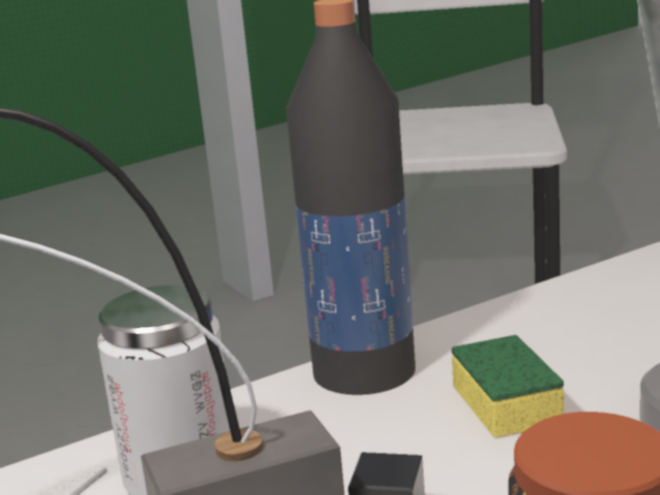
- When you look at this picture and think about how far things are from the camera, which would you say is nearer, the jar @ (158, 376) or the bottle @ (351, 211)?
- The jar
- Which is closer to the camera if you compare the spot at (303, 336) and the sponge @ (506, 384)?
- The sponge @ (506, 384)
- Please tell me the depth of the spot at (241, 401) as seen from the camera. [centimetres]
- 89.1 cm
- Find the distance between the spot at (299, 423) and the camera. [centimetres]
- 68.0 cm
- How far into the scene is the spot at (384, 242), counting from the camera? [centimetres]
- 84.5 cm
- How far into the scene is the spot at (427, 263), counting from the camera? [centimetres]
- 285.0 cm
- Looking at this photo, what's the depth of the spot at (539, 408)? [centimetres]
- 80.3 cm
